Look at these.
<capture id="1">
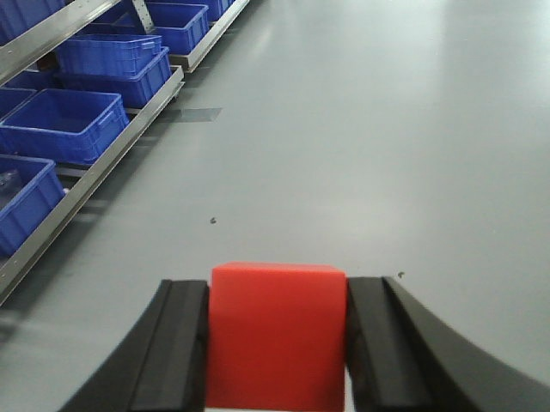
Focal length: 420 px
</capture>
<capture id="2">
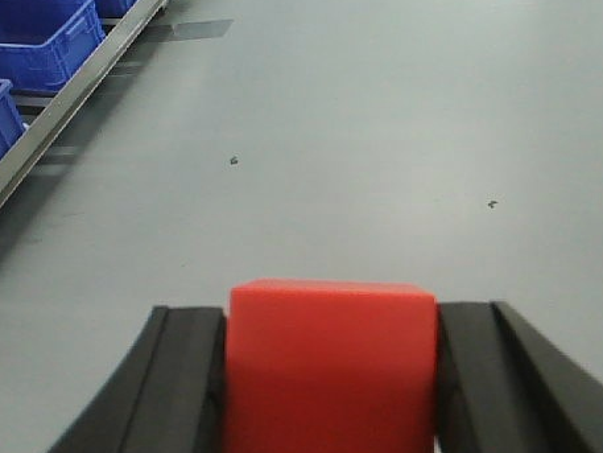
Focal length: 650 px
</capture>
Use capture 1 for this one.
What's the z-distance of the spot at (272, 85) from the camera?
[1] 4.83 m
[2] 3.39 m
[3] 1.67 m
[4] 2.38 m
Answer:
4
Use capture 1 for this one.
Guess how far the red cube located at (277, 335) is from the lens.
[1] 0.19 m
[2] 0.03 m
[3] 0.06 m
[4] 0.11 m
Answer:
4
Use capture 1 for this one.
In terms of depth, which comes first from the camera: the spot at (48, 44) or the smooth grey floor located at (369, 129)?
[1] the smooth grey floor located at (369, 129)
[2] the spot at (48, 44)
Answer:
2
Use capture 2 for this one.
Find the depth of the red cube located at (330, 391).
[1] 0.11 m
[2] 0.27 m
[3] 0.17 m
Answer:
1
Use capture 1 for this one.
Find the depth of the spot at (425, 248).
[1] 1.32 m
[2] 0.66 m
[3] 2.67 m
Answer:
1
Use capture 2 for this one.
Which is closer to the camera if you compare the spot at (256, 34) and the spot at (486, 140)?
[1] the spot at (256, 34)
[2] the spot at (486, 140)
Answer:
2
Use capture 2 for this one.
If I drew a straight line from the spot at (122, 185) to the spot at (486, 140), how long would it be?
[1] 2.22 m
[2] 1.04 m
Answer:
2
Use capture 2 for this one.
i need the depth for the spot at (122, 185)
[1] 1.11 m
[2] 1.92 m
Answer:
2
